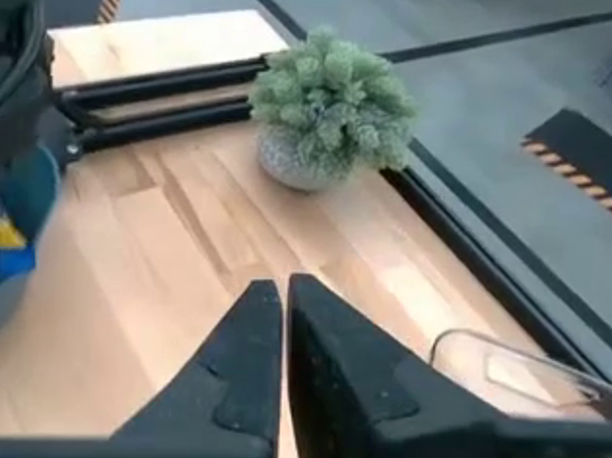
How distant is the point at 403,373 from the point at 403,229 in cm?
57.8

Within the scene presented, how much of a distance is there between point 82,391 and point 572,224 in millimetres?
1833

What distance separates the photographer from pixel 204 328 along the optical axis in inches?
19.24

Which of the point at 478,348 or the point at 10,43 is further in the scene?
the point at 478,348

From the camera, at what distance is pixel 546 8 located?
9.850 ft

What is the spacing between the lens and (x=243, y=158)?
63.2cm

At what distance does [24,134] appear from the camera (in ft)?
0.944

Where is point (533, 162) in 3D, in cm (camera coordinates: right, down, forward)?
(72.3, -21.9, 214.4)

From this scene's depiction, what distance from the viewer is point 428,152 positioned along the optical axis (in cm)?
198.9

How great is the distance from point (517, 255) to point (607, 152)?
0.776 metres

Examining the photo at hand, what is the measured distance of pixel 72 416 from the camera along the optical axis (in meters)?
0.407

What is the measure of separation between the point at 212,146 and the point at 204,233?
117 millimetres

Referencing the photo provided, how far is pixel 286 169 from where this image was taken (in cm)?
58.9

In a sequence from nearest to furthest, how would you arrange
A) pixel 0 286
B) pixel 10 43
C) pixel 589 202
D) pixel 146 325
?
pixel 10 43, pixel 0 286, pixel 146 325, pixel 589 202

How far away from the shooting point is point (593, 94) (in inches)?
101.64

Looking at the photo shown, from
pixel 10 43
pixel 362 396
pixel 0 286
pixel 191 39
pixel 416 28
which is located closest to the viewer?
pixel 362 396

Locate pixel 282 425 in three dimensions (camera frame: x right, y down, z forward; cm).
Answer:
(-1.8, 14.2, 46.0)

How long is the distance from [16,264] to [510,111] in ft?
7.067

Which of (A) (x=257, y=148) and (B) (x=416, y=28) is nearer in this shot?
(A) (x=257, y=148)

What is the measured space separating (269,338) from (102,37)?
660 millimetres

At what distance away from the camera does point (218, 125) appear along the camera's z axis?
2.139 ft

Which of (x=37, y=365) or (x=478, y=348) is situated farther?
(x=478, y=348)

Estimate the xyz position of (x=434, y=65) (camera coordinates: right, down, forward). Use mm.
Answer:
(456, -599, 2354)
